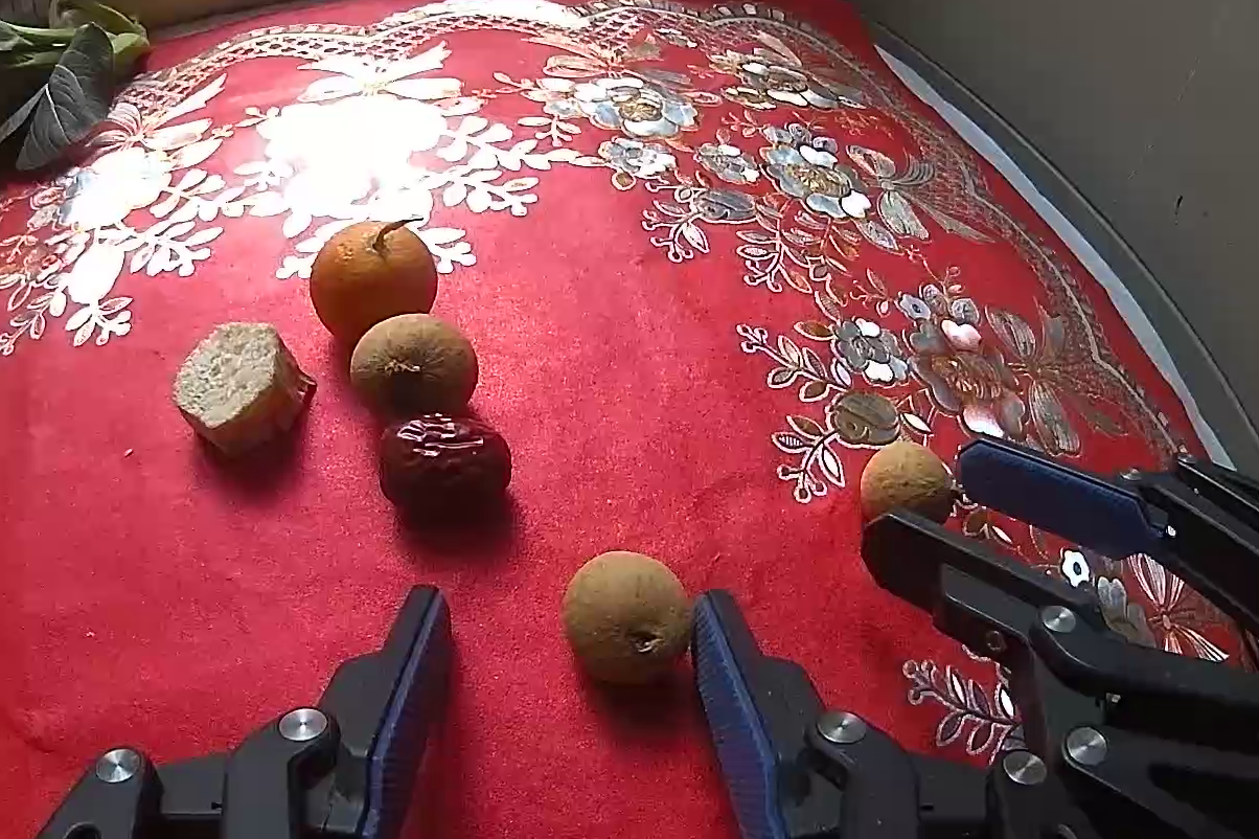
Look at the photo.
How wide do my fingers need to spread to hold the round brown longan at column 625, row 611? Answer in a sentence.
I'd estimate 2.4 cm.
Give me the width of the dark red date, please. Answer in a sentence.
That'd be about 2.7 cm.
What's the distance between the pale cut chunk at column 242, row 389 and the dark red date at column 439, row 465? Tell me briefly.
Somewhere around 5.0 cm.
